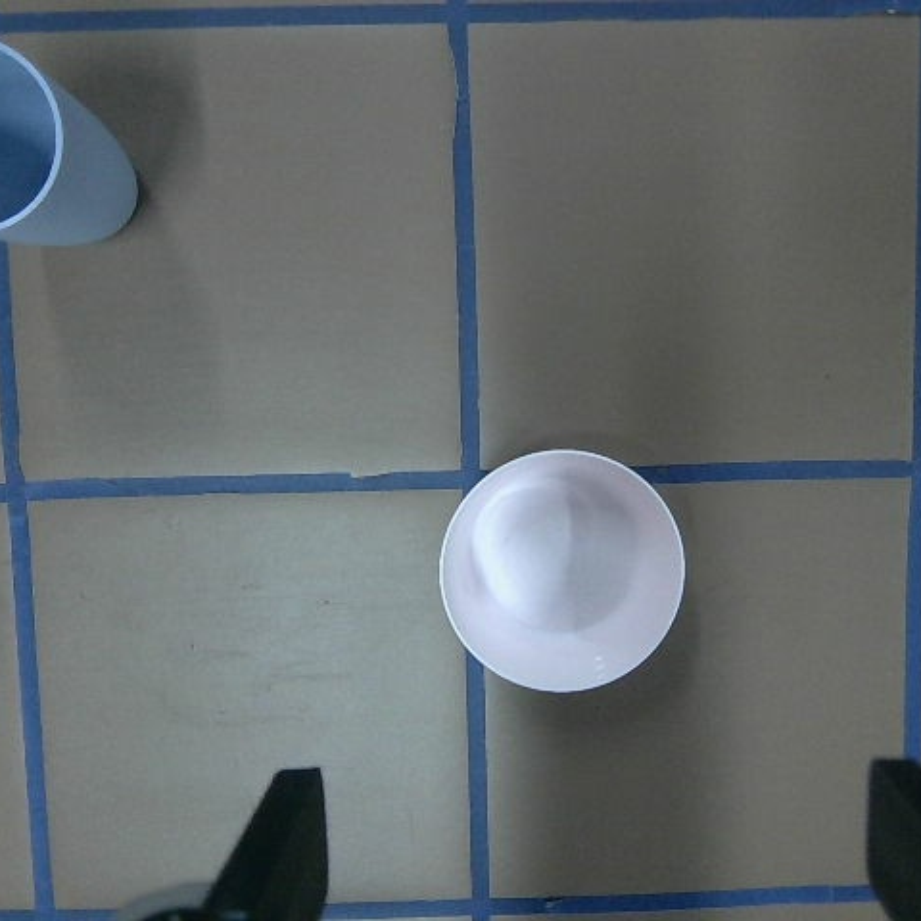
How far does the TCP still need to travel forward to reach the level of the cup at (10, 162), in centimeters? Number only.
30.0

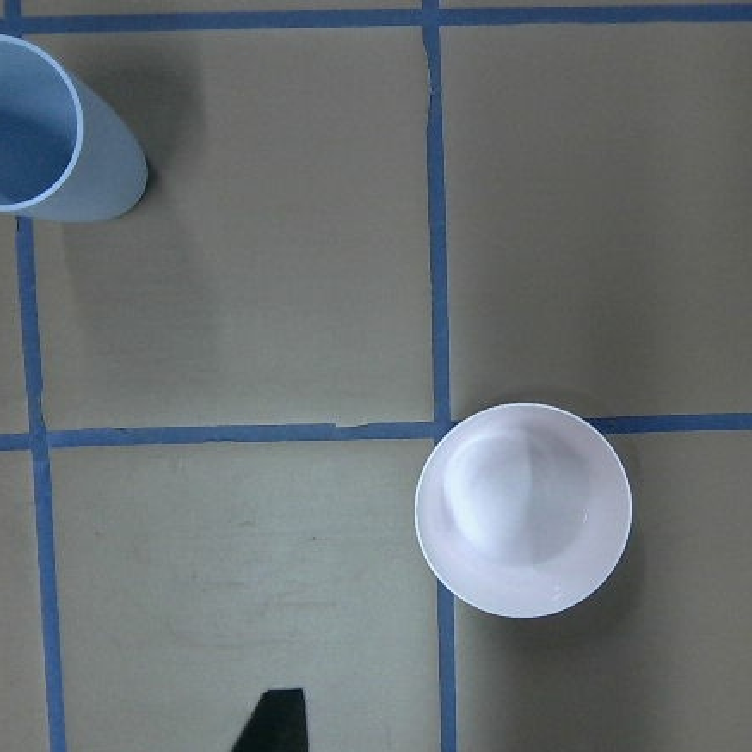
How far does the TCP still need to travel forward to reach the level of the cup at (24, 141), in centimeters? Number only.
29.9

